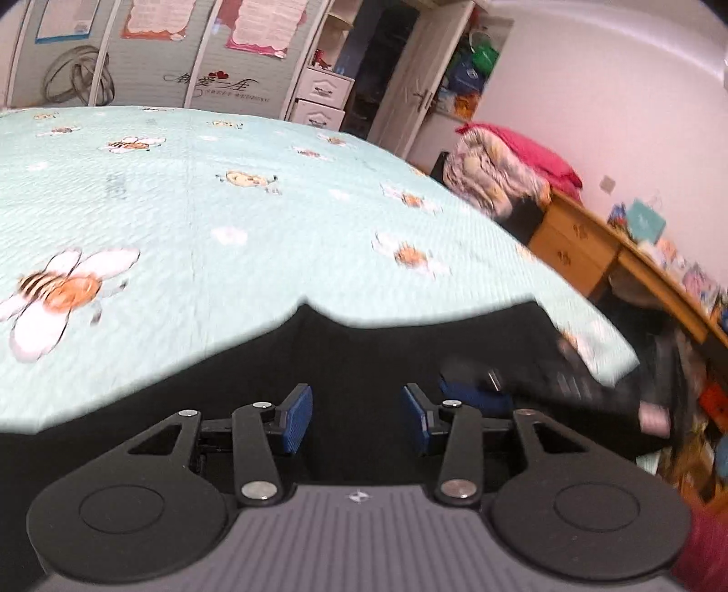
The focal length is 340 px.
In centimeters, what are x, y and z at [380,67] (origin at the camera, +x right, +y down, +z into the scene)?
(24.9, -275.7, 315.2)

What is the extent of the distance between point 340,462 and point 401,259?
0.411 m

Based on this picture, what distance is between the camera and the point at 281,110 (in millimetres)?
2139

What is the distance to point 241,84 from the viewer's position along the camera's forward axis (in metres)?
1.873

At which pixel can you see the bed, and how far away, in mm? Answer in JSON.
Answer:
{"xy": [227, 205], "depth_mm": 528}

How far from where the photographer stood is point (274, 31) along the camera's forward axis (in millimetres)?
1688

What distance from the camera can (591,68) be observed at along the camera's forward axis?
1.448m

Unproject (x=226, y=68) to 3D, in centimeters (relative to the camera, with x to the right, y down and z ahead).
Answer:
(-88.9, -162.8, 174.0)

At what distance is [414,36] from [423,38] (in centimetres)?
24.7

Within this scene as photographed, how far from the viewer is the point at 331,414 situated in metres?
0.264

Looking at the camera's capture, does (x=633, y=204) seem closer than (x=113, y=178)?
No

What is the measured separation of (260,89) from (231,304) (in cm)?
229.9

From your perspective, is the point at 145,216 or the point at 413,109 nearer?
the point at 145,216

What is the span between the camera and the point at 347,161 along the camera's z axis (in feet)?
3.455

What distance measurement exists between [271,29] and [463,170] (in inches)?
64.24

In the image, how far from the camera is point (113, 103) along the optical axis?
150.5 centimetres

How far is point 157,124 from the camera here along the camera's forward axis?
822mm

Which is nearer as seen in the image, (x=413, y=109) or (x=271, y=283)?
(x=271, y=283)

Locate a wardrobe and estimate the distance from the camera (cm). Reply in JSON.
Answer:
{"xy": [150, 69], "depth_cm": 148.7}

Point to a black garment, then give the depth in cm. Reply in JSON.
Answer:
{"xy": [373, 355], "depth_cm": 32.2}
